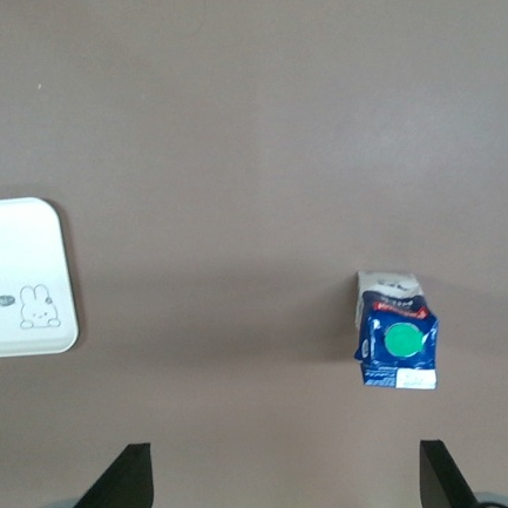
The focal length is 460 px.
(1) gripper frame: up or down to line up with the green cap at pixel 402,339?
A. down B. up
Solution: A.
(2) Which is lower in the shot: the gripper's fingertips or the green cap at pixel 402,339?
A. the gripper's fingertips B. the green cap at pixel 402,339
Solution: A.
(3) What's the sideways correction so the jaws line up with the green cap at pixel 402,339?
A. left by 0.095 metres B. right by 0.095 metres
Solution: B.
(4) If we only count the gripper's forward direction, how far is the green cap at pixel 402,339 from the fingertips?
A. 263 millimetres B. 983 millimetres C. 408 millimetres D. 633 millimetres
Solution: A.
